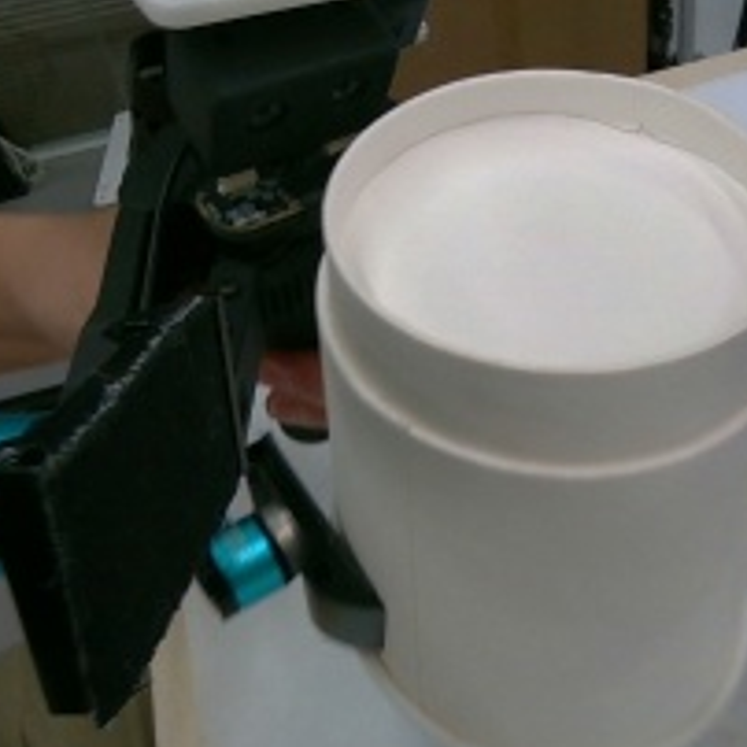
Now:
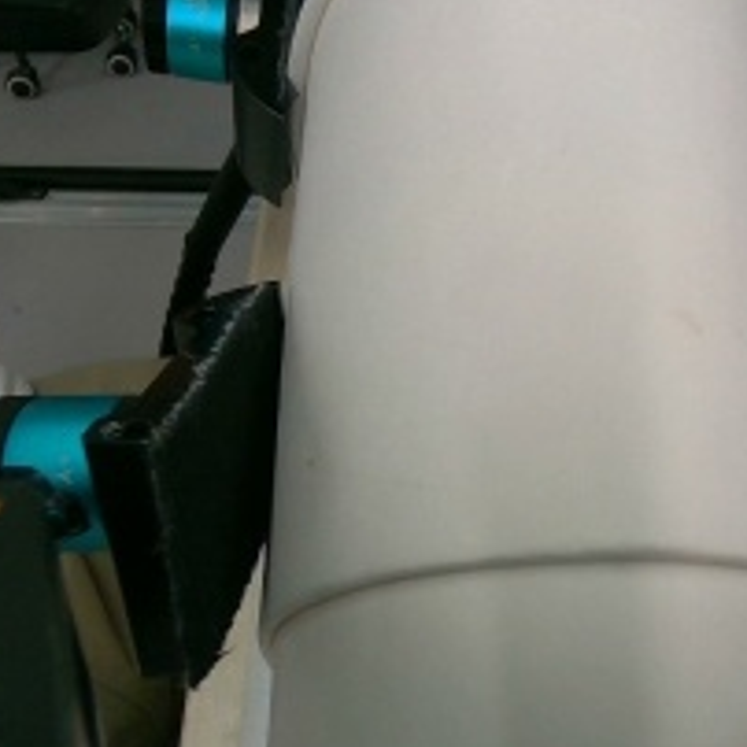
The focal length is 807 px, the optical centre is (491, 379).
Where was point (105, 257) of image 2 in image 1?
hidden
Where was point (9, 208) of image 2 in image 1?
out of view
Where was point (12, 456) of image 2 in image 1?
on the gripper
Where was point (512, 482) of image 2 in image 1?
out of view
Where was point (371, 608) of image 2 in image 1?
out of view
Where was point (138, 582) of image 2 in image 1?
on the gripper
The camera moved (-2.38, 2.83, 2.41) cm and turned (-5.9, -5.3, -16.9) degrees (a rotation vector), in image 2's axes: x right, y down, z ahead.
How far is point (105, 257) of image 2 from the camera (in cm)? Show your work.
Match in image 1: hidden, so can't triangulate
Estimated depth ≈ 129.6 cm
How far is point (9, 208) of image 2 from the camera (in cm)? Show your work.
Match in image 1: out of view, so can't triangulate
Estimated depth ≈ 138.1 cm
